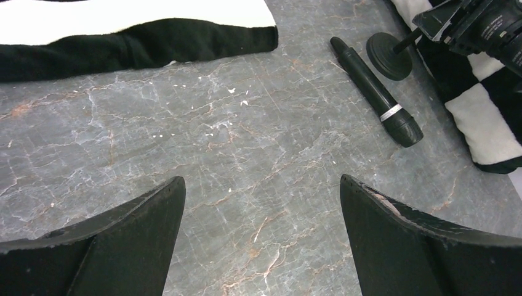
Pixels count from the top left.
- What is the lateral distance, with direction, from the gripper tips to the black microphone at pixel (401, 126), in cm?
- With respect to the gripper tips, the lateral displacement of the black microphone at pixel (401, 126) is 23.1 centimetres to the right.
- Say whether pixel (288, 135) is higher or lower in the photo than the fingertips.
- Pixel (288, 135) is higher in the photo.
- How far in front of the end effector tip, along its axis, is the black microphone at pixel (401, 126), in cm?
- Depth-wise, along the approach, the black microphone at pixel (401, 126) lies in front of the fingers by 22.8 centimetres.
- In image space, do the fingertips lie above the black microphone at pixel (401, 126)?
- No.
